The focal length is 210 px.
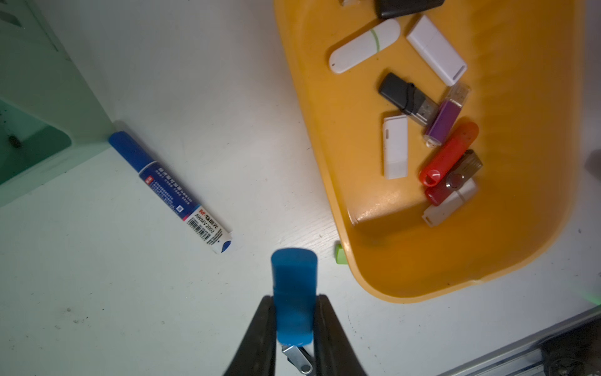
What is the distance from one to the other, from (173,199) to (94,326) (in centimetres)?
19.3

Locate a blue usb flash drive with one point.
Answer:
(294, 276)

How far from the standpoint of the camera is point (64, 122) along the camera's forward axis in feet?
0.446

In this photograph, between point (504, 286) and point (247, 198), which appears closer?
point (247, 198)

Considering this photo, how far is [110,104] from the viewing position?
174 millimetres

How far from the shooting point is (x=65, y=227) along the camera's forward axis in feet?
0.666

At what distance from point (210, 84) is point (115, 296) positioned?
0.234 m

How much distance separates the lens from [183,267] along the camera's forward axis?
22.2cm

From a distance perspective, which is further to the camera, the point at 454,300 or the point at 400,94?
the point at 454,300

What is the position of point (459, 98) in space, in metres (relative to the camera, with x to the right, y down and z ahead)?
(0.134, -0.068, 0.175)

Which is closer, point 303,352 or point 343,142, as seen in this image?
point 343,142

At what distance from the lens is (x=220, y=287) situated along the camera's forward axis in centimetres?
23.0

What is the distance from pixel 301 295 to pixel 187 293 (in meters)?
0.205

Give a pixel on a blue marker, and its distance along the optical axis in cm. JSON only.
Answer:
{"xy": [169, 190], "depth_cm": 18.1}

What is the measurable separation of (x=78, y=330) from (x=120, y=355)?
2.10 inches

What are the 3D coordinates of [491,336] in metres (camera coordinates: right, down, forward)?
(0.241, 0.176, 0.262)

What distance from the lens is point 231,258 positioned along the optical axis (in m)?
0.221

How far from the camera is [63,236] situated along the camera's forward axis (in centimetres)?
20.6

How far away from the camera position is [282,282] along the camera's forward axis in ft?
0.264
